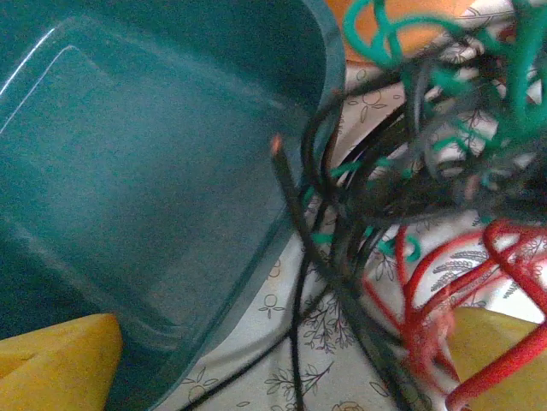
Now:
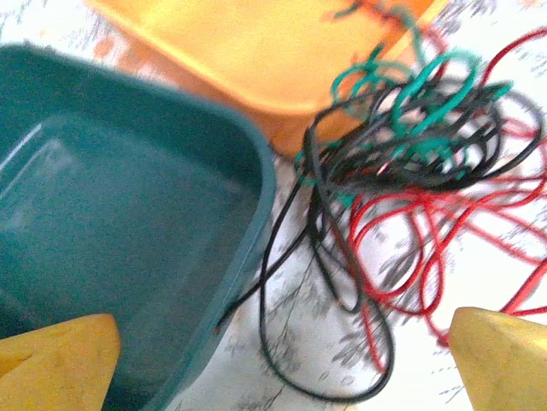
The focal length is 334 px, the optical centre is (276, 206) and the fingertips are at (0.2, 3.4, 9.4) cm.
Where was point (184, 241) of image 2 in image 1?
[218, 177]
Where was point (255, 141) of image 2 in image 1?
[324, 30]
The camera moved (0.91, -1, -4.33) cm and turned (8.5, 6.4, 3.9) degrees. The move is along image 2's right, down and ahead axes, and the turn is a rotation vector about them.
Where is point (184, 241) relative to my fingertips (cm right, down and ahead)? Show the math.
Same point in image 1: (218, 177)
Lens distortion: small
Corrected for the turn = (218, 177) rotated by (-8.5, -6.4, -3.9) degrees = (178, 232)
Disparity in y = 232 - 241 = -9 px, too small to triangulate
Depth by eye ≈ 21.2 cm
Right of the camera = (x - centre x) * depth / focal length = (184 - 276) * 21.2 / 334 = -5.8 cm
Down from the camera = (y - centre y) * depth / focal length = (241 - 206) * 21.2 / 334 = 2.2 cm
Offset = (right, down, depth) - fingertips = (-5.8, 2.2, 21.2) - (0.2, 3.4, 9.4) = (-6.0, -1.2, 11.8) cm
Is that point where the fingertips would close? no
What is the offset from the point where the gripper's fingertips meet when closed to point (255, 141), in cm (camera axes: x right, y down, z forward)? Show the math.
Same point in image 1: (324, 30)
Lens distortion: small
Corrected for the turn = (324, 30) rotated by (-8.5, -6.4, -3.9) degrees = (275, 89)
Disparity in y = 89 - 141 = -52 px
Pixels from centre = 89 - 206 = -117 px
Depth = (focal length * move down - pixels from centre * move ahead) / disparity = (334 * (-1) - (-117) * (-4.33)) / (-52) = (-334 - 506.61) / (-52) = -840.61 / (-52) = 16.2 cm
Right of the camera = (x - centre x) * depth / focal length = (255 - 276) * 16.2 / 334 = -1.0 cm
Down from the camera = (y - centre y) * depth / focal length = (141 - 206) * 16.2 / 334 = -3.2 cm
Offset = (right, down, depth) - fingertips = (-1.0, -3.2, 16.2) - (0.2, 3.4, 9.4) = (-1.2, -6.6, 6.8) cm
Is that point where the fingertips would close? no
